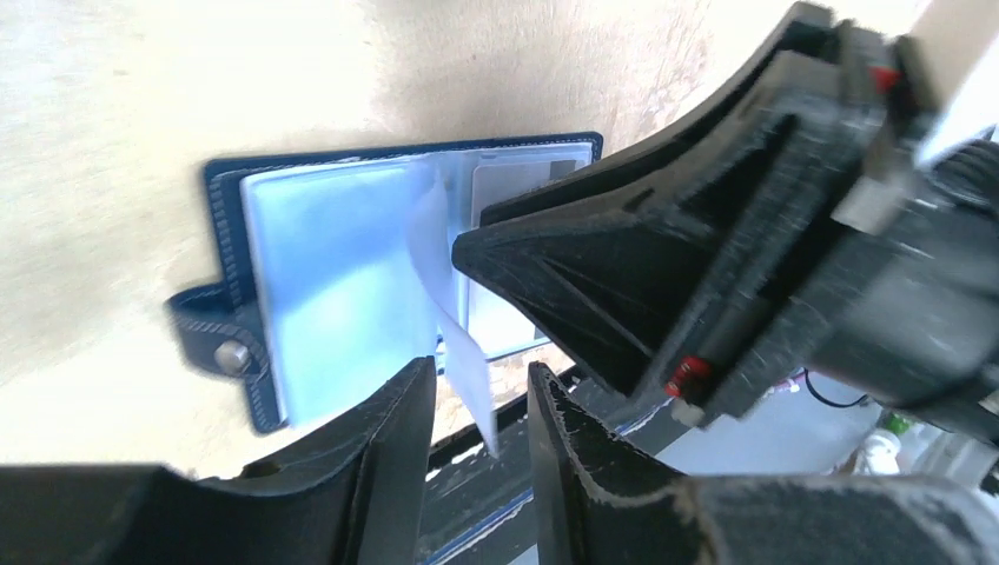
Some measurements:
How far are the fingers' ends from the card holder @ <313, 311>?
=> around 0.070m
